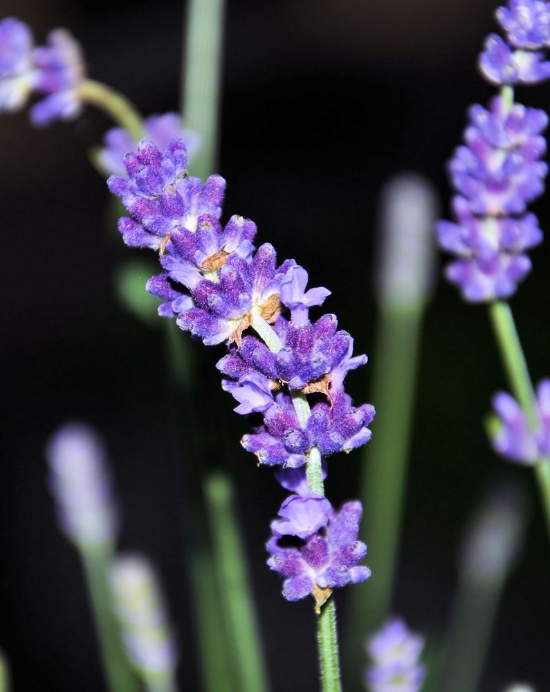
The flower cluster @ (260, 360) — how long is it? around 5.1 centimetres
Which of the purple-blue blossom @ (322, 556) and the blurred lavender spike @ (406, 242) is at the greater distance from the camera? the blurred lavender spike
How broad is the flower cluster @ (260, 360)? around 1.3 centimetres
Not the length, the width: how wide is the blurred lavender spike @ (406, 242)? around 0.9 centimetres
